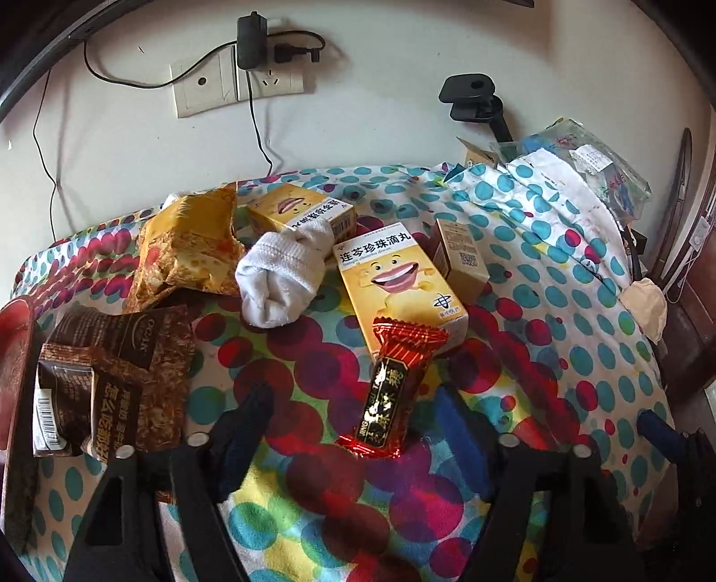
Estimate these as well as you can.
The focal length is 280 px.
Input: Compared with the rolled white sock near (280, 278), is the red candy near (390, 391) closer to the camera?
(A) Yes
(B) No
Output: A
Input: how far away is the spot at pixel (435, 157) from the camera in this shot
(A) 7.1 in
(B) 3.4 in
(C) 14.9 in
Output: C
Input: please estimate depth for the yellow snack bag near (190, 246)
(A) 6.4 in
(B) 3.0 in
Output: A
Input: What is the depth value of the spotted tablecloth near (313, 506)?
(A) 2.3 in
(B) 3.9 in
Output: B
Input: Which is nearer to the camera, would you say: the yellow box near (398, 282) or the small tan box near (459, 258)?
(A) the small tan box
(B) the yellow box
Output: B
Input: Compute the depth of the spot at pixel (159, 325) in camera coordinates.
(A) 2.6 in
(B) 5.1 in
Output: B
